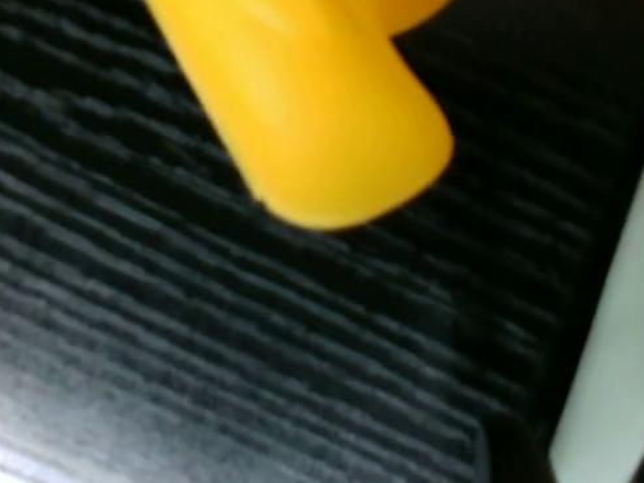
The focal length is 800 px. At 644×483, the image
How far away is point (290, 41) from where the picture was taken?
95 millimetres

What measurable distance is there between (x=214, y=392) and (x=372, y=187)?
69 mm

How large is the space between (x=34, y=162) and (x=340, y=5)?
0.234 feet

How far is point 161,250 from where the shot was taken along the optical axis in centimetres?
14.6

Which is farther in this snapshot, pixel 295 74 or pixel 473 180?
pixel 473 180

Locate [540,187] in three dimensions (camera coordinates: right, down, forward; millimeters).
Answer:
(38, -9, 140)

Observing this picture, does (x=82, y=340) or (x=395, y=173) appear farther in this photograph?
(x=82, y=340)

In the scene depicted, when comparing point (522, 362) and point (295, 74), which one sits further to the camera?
point (522, 362)

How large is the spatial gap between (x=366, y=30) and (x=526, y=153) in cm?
5.0

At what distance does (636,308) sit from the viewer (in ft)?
0.462

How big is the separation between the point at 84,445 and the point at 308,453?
0.044m

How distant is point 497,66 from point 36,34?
7.9 centimetres

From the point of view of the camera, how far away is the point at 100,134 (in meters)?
0.141

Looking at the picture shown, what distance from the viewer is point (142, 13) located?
0.137 m

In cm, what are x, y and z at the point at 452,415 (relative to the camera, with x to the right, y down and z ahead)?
(2.5, 3.3, 15.1)

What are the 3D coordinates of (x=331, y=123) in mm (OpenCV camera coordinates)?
(1, -14, 97)

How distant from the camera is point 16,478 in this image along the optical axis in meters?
0.159

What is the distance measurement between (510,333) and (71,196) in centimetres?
8.3

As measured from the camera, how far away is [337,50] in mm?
96

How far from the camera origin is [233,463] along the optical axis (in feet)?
0.511

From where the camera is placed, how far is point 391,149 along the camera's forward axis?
99mm
